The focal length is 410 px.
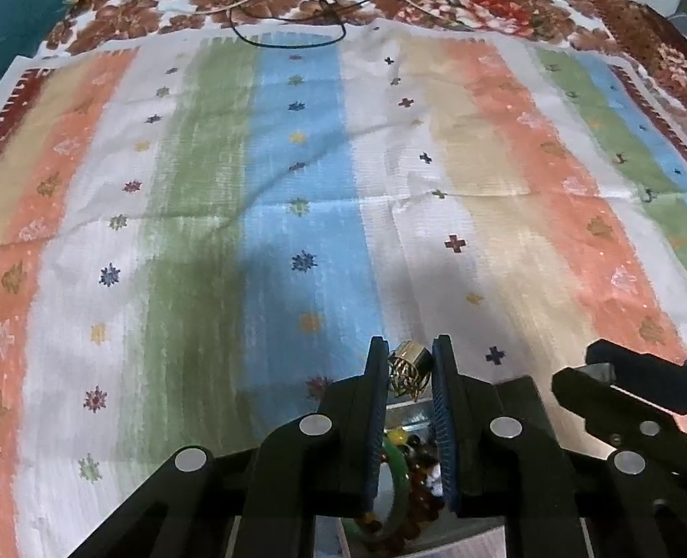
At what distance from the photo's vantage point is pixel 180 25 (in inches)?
23.33

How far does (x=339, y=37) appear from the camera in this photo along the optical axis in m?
0.591

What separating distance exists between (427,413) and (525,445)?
0.230 m

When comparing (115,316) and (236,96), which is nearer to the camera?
(115,316)

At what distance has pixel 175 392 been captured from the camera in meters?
0.285

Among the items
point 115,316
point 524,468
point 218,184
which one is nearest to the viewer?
point 524,468

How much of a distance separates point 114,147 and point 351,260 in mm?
335

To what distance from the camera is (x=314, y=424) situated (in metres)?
0.079

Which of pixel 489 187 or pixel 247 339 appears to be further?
pixel 489 187

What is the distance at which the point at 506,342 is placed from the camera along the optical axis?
12.66 inches

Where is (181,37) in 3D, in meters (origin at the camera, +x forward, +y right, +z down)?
(0.574, -0.300, -0.406)

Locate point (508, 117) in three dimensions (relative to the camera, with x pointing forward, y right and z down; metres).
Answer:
(0.503, 0.228, -0.228)

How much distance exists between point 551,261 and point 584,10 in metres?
0.817

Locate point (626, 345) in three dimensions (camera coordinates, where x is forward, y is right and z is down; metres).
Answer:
(0.322, 0.273, 0.070)

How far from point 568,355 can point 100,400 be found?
39.8cm

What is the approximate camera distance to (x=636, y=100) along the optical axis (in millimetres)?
609

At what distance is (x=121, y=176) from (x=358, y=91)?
1.055 feet

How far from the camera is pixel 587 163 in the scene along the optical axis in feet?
1.532

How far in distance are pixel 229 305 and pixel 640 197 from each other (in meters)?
0.530

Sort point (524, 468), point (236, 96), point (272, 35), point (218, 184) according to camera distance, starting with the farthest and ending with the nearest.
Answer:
point (272, 35) > point (236, 96) > point (218, 184) > point (524, 468)

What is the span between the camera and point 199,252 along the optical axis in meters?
0.358

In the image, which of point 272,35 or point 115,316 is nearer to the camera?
point 115,316

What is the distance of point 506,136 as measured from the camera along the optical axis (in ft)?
1.555
